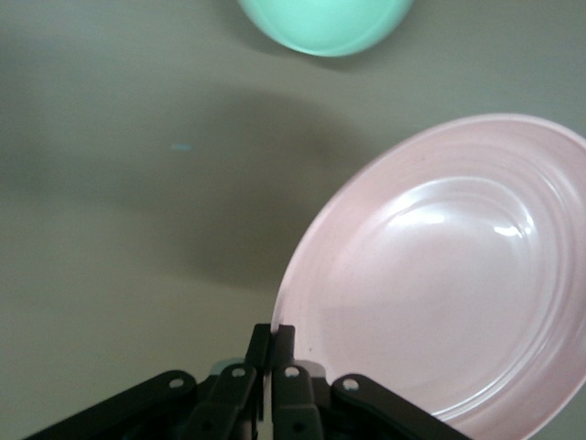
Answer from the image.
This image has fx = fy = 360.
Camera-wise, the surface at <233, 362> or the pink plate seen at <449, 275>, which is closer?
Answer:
The surface at <233, 362>, by the look of it.
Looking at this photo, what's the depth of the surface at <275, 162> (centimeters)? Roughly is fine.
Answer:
36 cm, roughly.
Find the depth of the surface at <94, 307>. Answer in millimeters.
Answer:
I'd say 406 mm.
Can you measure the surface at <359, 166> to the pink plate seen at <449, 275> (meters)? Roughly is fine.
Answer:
Best guess: 0.19 m.
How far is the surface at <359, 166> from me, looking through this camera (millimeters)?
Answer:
Roughly 366 mm from the viewpoint.
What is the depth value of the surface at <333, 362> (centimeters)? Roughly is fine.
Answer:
The camera is 19 cm from the surface at <333, 362>.
